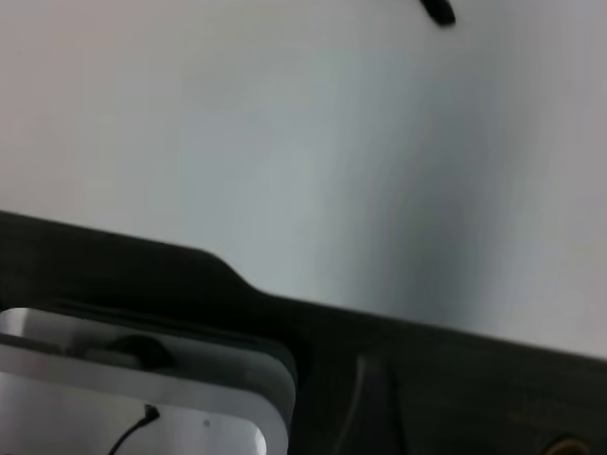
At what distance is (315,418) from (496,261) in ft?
3.183

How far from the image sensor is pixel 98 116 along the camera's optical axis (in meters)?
0.491

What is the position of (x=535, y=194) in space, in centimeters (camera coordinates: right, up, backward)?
(18.3, 2.6, -48.6)

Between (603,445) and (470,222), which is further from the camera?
(603,445)

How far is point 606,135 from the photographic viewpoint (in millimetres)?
480

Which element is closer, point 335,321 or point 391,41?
point 391,41

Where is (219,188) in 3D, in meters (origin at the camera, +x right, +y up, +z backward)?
(-0.068, 0.032, -0.494)

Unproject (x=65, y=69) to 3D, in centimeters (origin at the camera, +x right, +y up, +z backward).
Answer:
(-18.8, 12.5, -48.9)

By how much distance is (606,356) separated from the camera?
1.637 ft

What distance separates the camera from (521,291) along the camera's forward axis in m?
0.493

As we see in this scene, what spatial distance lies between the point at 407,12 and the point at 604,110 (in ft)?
0.556

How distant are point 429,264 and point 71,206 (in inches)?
11.52

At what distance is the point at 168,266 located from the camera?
134.5 cm

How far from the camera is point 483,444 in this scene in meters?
1.355

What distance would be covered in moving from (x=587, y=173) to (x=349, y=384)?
3.152ft

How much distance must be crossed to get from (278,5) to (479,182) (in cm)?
20.9

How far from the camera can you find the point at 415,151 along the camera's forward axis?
0.485 meters

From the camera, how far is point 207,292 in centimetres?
134.8

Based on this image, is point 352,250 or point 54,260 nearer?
point 352,250

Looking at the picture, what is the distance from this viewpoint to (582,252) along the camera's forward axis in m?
0.489

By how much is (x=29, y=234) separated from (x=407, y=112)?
1109 mm
